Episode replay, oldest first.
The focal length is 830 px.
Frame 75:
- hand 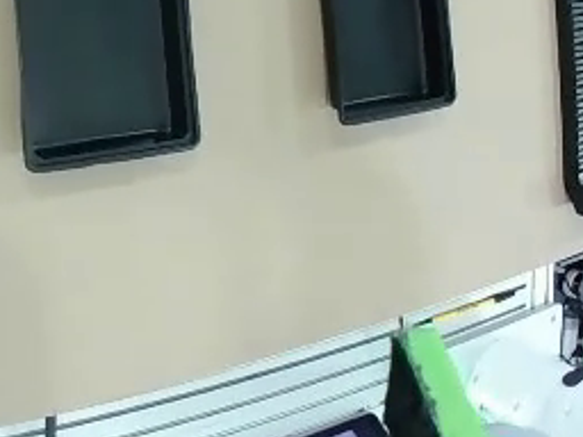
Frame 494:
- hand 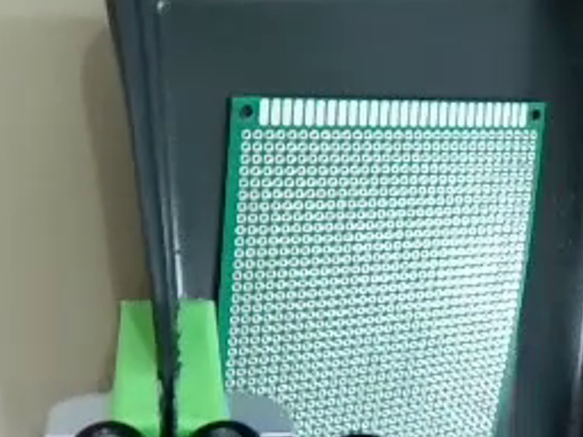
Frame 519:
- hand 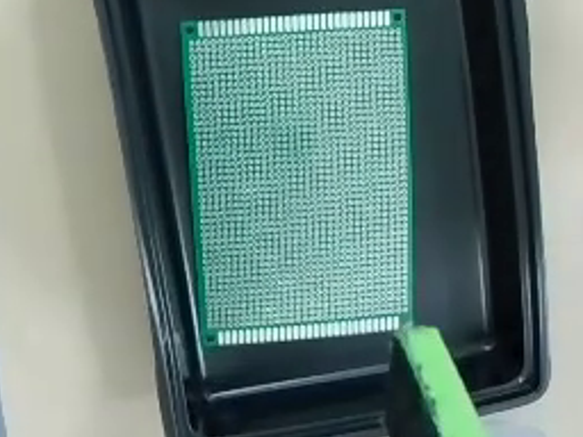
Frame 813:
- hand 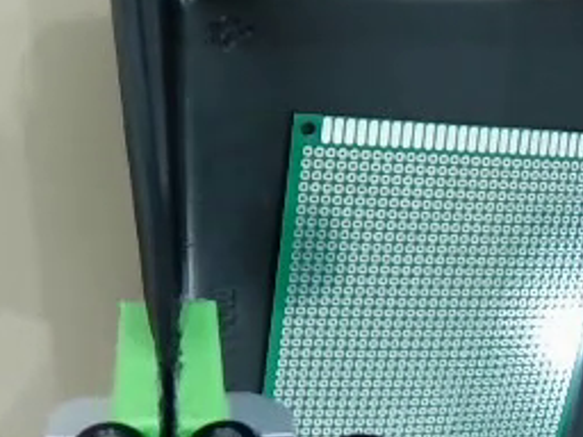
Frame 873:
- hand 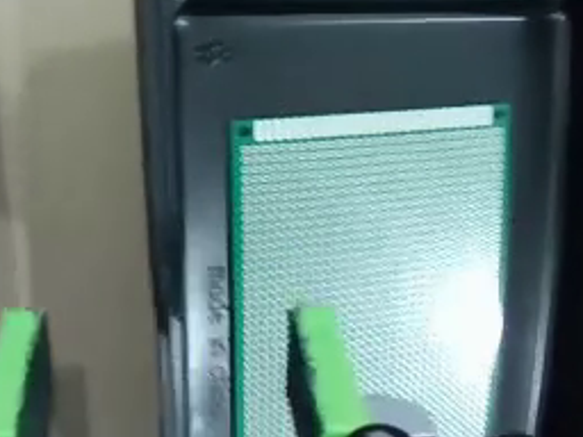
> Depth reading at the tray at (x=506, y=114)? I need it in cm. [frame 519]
27.1 cm.
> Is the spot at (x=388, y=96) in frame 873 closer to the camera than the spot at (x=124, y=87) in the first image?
Yes.
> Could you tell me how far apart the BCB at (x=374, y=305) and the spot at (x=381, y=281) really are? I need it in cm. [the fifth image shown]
0.7 cm.
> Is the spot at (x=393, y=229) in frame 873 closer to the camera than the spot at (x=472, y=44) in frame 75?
Yes.
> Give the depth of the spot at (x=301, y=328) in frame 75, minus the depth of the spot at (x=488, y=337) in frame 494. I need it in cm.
56.0 cm.
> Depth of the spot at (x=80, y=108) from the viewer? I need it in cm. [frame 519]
28.1 cm.
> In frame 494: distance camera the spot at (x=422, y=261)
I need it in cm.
17.7 cm.
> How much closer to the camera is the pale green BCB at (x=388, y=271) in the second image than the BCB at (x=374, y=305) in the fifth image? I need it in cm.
5.1 cm.
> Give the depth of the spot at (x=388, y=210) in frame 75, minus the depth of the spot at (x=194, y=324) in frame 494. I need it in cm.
64.1 cm.
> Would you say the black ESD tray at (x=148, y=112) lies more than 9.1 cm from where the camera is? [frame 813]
Yes.
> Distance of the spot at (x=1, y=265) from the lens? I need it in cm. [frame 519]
29.2 cm.
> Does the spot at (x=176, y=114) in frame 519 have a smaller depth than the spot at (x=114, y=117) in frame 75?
Yes.
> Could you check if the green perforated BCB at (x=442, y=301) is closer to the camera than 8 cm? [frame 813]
No.
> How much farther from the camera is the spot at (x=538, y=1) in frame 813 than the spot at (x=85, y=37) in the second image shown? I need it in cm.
2.4 cm.
